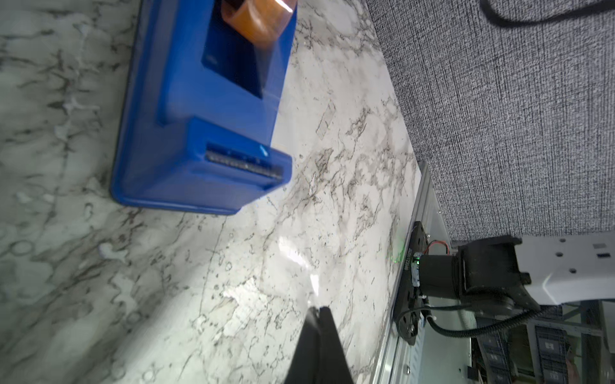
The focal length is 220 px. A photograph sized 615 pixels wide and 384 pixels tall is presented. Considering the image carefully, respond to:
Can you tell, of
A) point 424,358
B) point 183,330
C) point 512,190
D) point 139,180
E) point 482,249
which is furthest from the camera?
point 512,190

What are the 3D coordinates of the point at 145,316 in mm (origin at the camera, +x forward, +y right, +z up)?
(101, -79, -53)

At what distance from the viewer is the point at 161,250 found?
0.108 meters

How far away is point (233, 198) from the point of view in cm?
10.9

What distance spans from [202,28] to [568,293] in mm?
372

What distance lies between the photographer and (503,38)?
377 millimetres

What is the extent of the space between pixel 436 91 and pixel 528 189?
303 mm

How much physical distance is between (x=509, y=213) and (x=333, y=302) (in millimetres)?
580

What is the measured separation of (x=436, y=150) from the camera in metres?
0.531

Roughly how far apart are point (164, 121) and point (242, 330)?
0.121 meters

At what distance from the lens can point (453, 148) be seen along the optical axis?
1.682 ft

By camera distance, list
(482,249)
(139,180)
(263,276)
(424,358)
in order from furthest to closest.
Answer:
1. (424,358)
2. (482,249)
3. (263,276)
4. (139,180)

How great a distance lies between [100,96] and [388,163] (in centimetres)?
34.5

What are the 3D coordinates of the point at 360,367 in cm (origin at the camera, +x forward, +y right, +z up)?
(22.7, 4.8, -17.0)

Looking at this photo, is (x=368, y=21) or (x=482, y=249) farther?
(x=368, y=21)

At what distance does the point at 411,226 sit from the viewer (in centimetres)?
40.5

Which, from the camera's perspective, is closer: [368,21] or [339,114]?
[339,114]

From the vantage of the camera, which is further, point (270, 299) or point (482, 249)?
point (482, 249)

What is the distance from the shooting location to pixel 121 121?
100mm

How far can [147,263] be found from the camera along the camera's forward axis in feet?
0.340

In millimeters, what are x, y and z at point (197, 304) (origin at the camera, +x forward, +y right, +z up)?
(118, -64, -56)

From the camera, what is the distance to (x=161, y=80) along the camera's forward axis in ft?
0.249

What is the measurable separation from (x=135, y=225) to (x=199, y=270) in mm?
38
